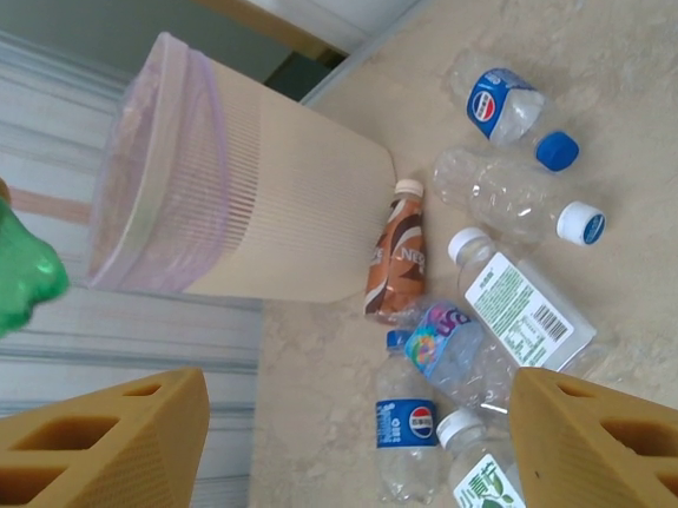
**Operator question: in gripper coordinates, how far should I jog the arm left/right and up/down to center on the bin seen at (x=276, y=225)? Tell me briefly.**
Shift 3.3 inches left and 5.4 inches down.

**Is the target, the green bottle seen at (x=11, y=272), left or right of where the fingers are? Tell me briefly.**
Left, I think.

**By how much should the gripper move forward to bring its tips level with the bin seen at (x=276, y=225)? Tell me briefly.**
Approx. 13.4 inches.

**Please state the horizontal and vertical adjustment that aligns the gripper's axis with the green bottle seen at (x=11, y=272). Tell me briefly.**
It's 7.9 inches left and 2.9 inches down.

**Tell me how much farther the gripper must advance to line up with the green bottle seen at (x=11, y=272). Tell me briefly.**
The green bottle seen at (x=11, y=272): 6.0 inches.

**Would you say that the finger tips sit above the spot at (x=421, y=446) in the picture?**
Yes.

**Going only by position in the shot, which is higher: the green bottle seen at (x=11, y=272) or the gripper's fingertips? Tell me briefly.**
In the shot, the green bottle seen at (x=11, y=272) appears higher than the gripper's fingertips.

